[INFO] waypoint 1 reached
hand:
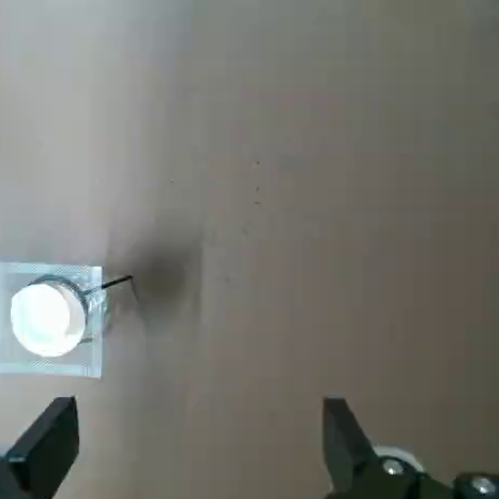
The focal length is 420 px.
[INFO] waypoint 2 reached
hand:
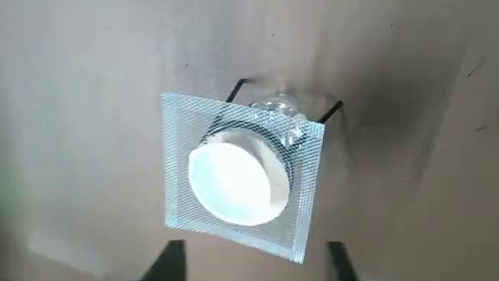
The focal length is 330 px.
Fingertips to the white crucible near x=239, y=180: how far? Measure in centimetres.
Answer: approx 9.3 cm
